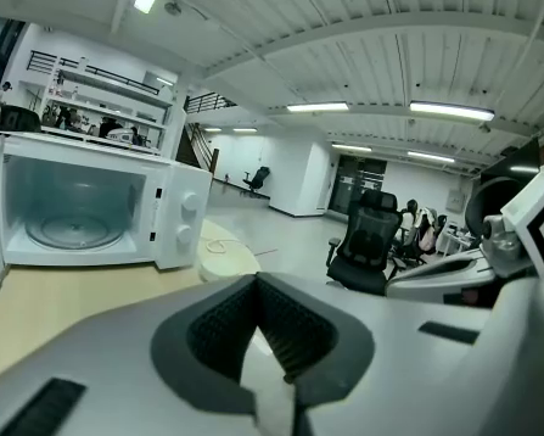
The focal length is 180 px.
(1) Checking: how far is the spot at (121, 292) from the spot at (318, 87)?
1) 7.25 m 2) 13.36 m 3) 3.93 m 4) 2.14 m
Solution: 3) 3.93 m
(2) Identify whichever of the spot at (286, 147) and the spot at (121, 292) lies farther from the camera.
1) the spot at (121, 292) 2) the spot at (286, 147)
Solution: 2) the spot at (286, 147)
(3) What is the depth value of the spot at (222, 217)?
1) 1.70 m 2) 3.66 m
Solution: 2) 3.66 m
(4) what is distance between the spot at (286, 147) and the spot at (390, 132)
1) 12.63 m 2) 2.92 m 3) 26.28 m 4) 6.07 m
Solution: 2) 2.92 m
